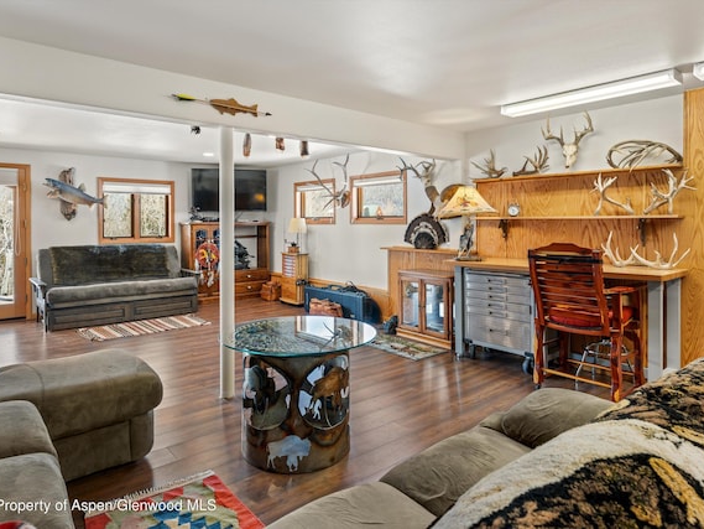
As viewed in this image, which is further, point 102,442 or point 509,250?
point 509,250

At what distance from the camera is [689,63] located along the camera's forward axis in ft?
10.5

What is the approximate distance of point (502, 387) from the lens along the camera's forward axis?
389cm

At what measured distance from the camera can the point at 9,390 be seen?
2.25 meters

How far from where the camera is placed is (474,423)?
3.16m

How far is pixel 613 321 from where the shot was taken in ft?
11.1

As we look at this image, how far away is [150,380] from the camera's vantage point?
2.59m

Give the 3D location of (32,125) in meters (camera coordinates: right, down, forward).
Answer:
(-3.50, -1.52, 4.97)

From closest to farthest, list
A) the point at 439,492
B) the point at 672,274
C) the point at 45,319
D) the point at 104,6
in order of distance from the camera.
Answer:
the point at 439,492, the point at 104,6, the point at 672,274, the point at 45,319

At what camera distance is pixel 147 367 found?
2.71 meters

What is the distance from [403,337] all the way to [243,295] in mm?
3926

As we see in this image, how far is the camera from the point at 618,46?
9.54 feet

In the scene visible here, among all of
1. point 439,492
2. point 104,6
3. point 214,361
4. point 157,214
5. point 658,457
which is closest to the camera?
point 658,457

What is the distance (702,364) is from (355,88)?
10.1 ft

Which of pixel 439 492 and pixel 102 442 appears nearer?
pixel 439 492

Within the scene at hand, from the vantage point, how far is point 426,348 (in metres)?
5.03

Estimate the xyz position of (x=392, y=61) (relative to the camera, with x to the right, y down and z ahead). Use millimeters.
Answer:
(270, -1345, 3064)

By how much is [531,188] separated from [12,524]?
4860mm

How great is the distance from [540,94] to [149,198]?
6387mm

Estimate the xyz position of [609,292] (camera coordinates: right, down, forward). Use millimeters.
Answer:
(1804, 200, 3277)

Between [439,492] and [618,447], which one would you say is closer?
[618,447]

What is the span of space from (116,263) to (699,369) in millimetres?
7424

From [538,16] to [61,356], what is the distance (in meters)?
5.15
